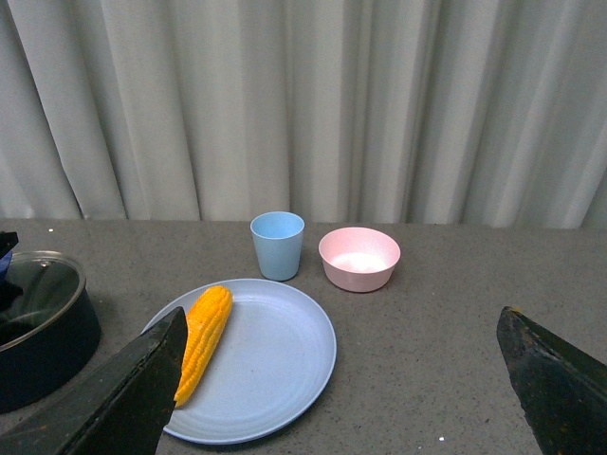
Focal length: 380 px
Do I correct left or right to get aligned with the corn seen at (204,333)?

Easy: left.

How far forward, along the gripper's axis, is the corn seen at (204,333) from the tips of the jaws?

Estimated 22.5 centimetres.

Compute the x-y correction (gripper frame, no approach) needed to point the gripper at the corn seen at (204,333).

It's 11.8 centimetres left and 23.3 centimetres down in the gripper's frame.

